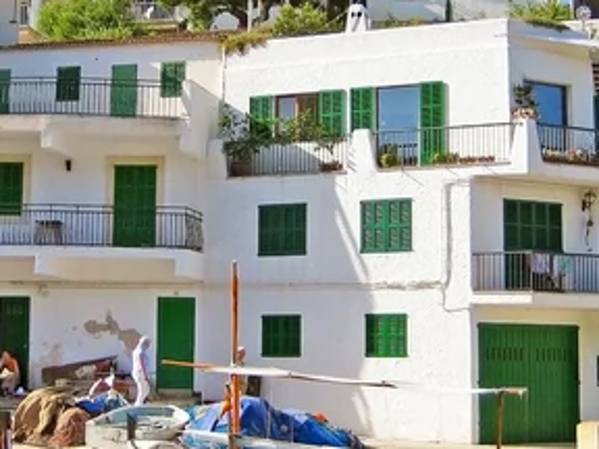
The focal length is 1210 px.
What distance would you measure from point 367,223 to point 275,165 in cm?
292

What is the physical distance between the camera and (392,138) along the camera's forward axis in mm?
28313

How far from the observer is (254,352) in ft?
94.4

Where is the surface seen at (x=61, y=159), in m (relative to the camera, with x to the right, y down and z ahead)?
(-5.91, -1.63, 30.00)

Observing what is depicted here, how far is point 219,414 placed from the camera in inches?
913

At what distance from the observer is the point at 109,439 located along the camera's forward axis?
935 inches

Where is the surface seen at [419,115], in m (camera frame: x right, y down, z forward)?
(2.79, -2.55, 28.32)

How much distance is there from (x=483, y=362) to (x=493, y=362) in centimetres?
29

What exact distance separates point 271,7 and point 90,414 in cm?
1954

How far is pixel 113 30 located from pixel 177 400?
43.1ft

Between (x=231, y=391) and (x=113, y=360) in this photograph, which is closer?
(x=231, y=391)

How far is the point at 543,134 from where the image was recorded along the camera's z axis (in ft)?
91.3

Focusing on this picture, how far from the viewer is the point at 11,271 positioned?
29.4m

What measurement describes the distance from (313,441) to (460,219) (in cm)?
682

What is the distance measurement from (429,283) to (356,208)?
2.50m

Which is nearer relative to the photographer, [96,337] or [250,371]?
[250,371]

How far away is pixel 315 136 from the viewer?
95.5ft

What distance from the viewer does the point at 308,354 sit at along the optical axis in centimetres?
2824

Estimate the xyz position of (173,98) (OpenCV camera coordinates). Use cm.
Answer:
(-319, -319, 3059)

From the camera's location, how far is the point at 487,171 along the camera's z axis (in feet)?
88.3
